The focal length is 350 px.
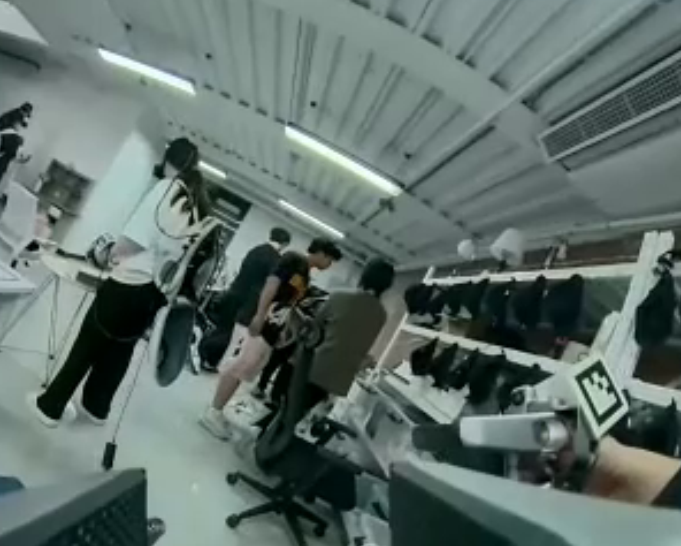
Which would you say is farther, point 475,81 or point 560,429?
point 475,81

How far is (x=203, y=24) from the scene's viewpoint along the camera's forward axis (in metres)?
2.503

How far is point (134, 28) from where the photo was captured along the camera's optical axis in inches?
109.96

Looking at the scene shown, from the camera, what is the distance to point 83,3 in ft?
8.116

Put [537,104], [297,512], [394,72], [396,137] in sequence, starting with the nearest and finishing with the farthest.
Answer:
1. [297,512]
2. [537,104]
3. [394,72]
4. [396,137]

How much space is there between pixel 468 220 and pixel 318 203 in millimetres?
2051

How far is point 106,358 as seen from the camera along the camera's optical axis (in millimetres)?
1409

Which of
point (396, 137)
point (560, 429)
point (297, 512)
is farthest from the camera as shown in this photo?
point (396, 137)

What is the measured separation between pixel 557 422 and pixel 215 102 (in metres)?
4.373

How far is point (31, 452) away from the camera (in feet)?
3.177

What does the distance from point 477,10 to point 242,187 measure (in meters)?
3.702

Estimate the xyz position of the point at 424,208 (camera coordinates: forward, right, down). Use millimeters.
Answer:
(4004, 964, -733)

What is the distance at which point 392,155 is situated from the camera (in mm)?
3392

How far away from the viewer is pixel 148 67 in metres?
2.737

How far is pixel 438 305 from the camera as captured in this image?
2.377 meters

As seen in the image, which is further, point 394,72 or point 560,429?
point 394,72

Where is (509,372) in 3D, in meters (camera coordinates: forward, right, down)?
(1.441, 0.738, 0.411)

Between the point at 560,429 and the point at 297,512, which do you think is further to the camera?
the point at 297,512

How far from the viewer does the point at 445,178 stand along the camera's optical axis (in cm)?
333.2

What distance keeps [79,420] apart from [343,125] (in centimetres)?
323.5

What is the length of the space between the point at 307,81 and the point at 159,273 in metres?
2.285

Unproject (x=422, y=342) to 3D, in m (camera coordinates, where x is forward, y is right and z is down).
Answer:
(2.441, 0.581, 0.479)

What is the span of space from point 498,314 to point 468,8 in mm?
1584
